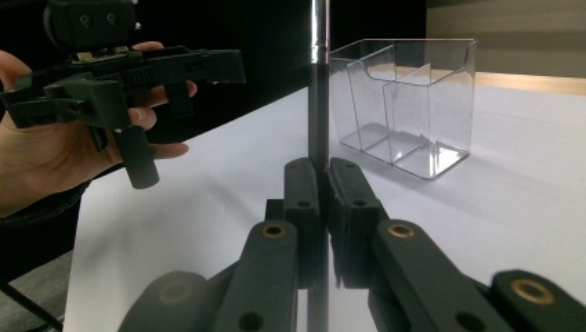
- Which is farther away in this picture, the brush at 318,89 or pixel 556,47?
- Farther: pixel 556,47
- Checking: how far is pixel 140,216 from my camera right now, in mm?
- About 325 mm from the camera.
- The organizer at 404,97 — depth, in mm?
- Maybe 228 mm.
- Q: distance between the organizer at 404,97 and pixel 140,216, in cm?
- 28.9 cm
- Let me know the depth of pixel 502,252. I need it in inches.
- 7.1 in or so.
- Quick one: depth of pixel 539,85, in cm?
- The depth is 38.6 cm.
